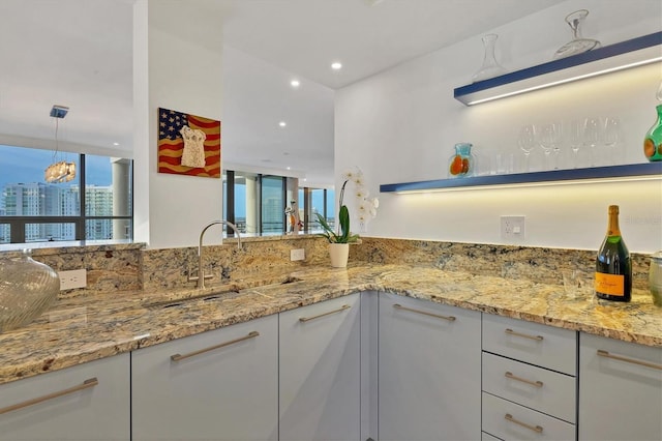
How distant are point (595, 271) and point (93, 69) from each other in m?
3.65

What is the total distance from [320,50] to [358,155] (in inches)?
32.0

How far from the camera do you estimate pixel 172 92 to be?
1643mm

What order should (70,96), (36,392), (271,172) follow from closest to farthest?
1. (36,392)
2. (70,96)
3. (271,172)

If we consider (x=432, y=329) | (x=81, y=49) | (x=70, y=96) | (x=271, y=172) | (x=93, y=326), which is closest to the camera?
(x=93, y=326)

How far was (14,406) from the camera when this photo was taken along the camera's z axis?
30.3 inches

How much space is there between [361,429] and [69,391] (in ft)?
4.22

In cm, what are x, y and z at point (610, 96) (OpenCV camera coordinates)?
(130, -58, 153)

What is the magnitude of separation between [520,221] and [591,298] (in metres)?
0.55

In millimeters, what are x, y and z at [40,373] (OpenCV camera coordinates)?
(-703, 370, 798)

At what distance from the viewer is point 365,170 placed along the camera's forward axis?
2562 mm

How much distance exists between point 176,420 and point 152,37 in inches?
64.7

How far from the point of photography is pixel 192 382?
1.07 meters

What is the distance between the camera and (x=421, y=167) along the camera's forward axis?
2227 millimetres

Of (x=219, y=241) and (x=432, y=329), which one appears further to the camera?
(x=219, y=241)

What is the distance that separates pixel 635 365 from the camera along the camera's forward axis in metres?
0.98

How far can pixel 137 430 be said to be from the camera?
952 mm

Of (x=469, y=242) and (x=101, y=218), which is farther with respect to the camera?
(x=101, y=218)

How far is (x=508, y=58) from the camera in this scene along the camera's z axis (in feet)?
6.07

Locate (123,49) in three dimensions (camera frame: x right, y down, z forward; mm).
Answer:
(-1461, -1206, 2320)

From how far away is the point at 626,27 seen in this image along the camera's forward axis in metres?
1.49

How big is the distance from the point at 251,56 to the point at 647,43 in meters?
2.13

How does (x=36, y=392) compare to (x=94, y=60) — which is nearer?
(x=36, y=392)
